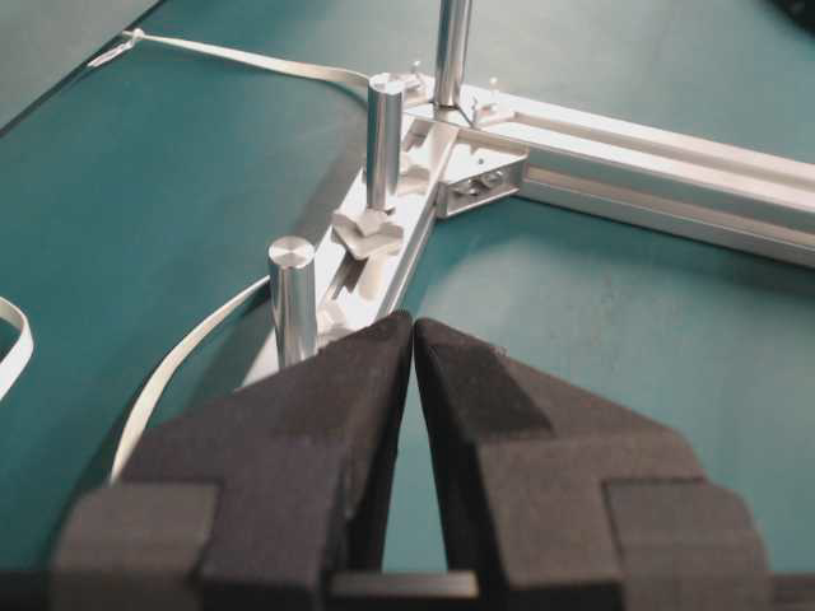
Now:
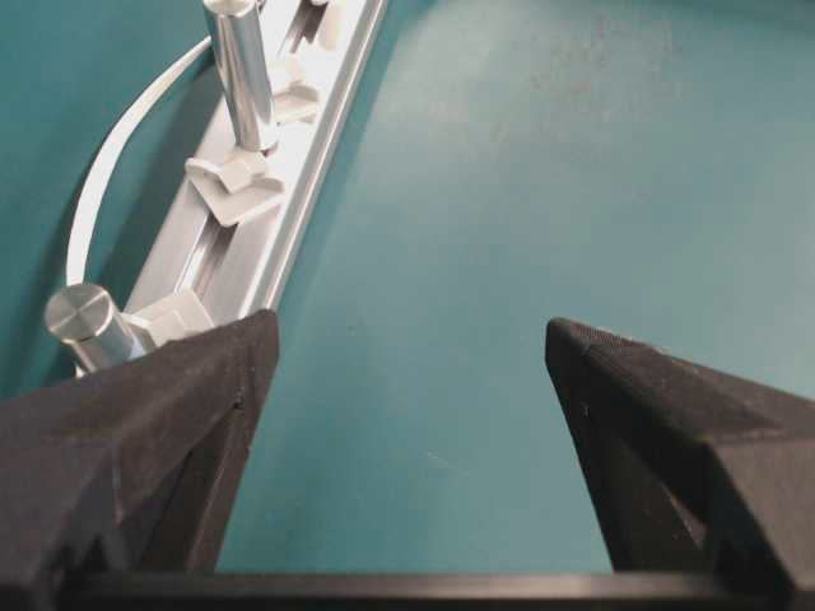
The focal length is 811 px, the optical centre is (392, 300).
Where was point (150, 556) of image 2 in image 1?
on the gripper
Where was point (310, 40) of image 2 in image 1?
[350, 289]
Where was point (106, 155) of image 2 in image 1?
[158, 380]
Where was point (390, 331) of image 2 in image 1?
[411, 561]
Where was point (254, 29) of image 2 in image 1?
[309, 279]
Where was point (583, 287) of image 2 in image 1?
hidden
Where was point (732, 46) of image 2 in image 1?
[731, 309]
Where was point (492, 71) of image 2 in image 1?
[512, 322]
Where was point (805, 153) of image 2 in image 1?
[805, 409]
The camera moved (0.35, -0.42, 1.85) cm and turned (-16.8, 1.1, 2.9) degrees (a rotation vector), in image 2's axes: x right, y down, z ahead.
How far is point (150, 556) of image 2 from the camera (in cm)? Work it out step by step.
In image 1: it moves with the camera, so can't triangulate
Depth by eye ≈ 11.4 cm
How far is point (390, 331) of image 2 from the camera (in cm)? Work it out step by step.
In image 1: (411, 561)
Lens distortion: small
Corrected for the turn = (411, 561) rotated by (16.8, -1.1, -2.9) degrees = (401, 314)
Disparity in y = 314 - 331 = -17 px
Pixels from centre = 314 - 300 = 14 px
Depth = (focal length × move down - pixels from centre × move ahead) / disparity = (811 × (-0.42) - 14 × 1.85) / (-17) = (-340.62 - 25.9) / (-17) = -366.52 / (-17) = 21.6 cm
